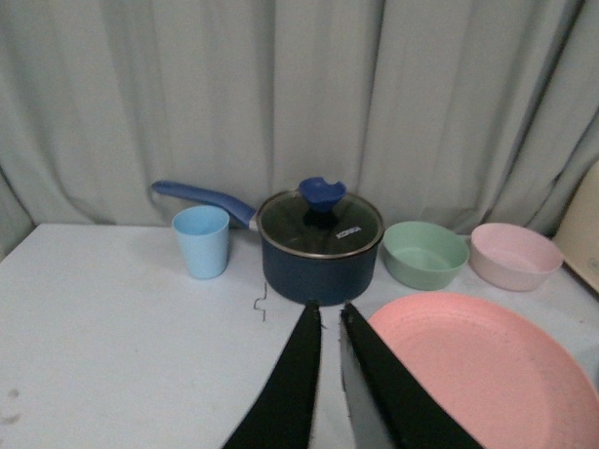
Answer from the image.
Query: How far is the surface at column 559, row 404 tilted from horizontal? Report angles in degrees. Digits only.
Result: 34
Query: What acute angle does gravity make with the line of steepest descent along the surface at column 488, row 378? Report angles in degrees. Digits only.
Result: 86
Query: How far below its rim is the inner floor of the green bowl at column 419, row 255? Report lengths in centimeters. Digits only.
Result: 4.4
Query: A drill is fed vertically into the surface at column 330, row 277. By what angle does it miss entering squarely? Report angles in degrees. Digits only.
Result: 86
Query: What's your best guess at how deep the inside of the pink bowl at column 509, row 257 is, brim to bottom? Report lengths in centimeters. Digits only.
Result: 4.2
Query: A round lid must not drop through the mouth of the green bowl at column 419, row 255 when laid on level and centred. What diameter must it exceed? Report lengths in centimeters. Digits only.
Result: 11.2
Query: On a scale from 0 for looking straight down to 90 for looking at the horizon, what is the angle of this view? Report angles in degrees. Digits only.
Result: 56
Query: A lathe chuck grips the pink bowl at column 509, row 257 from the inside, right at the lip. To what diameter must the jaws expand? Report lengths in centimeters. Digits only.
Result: 11.2
